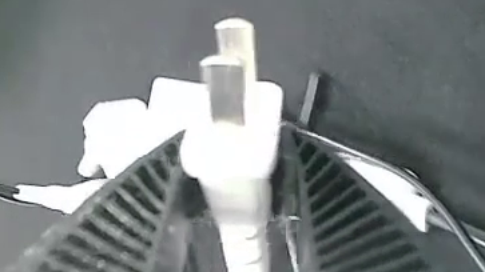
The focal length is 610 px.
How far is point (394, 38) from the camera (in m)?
0.242
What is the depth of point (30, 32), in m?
0.446
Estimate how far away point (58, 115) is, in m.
0.413
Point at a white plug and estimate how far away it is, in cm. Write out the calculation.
Location: (229, 148)
Edges: (181, 149), (276, 156)
Size in the image = √((276 − 181)² + (156 − 149)²) = 95 px
Actual size ≈ 1.8 cm
Depth = focal length × actual size / size in the image = 610 × 1.8 / 95 = 11.6 cm
